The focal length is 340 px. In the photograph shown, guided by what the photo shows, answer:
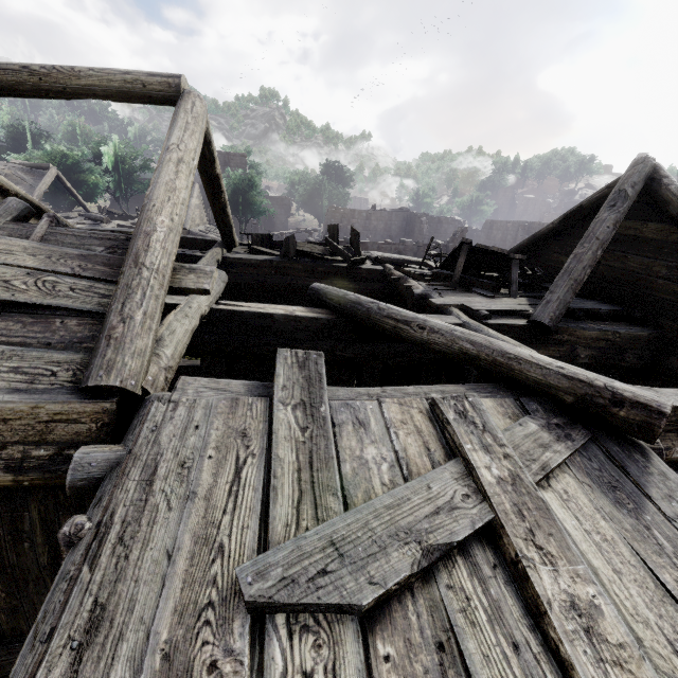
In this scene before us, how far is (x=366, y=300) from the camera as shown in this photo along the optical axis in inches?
208

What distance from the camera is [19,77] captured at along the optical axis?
5105 millimetres

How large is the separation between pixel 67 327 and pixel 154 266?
990 mm

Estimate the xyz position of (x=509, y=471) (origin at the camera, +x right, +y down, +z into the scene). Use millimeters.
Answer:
(1311, 1025, 2613)

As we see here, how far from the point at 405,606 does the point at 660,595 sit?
167 cm

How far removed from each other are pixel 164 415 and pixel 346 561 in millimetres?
1789

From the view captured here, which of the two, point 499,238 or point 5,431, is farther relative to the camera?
point 499,238

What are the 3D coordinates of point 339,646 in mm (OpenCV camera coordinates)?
(3, 1512, 1665)

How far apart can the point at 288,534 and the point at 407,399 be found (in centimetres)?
170

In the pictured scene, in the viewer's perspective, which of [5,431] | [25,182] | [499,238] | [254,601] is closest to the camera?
[254,601]

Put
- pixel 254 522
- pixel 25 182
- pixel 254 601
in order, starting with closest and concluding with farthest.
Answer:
1. pixel 254 601
2. pixel 254 522
3. pixel 25 182

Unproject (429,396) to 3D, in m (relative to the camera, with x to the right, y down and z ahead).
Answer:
(0.94, 0.60, 3.52)

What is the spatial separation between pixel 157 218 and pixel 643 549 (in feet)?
17.2

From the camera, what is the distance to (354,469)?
8.46ft

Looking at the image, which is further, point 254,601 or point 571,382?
point 571,382

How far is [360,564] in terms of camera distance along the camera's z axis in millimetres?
1937

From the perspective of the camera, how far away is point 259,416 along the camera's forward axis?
2838 mm

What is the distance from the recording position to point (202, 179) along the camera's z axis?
725 centimetres

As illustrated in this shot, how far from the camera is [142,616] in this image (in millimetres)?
1710

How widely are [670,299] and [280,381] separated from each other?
8165mm

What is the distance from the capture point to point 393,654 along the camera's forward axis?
67.7 inches

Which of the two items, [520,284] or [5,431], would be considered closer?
[5,431]

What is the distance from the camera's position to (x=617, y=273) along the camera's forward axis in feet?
25.9
